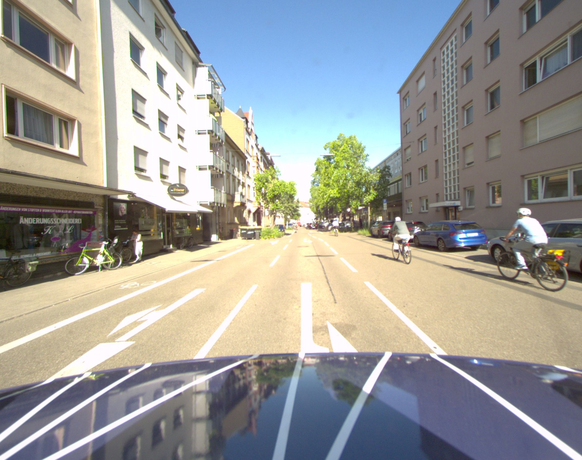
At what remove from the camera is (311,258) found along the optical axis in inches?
455

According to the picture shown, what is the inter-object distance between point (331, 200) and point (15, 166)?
3161cm

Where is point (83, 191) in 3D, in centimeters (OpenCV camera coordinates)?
(-685, -130, 880)

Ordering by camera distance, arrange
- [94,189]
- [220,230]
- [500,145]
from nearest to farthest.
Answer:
[94,189] → [500,145] → [220,230]

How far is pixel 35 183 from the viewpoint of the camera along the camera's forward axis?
7.05m

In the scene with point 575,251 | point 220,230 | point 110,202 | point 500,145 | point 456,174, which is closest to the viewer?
point 575,251

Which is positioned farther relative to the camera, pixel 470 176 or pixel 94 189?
pixel 470 176

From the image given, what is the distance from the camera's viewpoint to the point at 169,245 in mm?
19309

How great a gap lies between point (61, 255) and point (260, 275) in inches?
264

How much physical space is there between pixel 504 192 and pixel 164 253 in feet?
63.0

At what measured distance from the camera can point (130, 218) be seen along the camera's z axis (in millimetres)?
12288

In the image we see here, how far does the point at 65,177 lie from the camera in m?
9.27

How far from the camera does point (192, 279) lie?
8514mm

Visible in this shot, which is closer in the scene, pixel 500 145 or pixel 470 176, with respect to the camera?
pixel 500 145

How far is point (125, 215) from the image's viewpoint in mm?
12127

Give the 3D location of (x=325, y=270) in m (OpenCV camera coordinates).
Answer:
(1.24, 1.39, 8.91)

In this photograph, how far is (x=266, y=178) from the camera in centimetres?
2893

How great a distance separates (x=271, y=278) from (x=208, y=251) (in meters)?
10.1

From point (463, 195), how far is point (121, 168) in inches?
793

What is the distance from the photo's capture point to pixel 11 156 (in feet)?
24.9

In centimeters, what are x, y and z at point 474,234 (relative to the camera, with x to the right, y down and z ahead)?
(805, 20, 1082)

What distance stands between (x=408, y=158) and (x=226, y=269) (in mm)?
23780
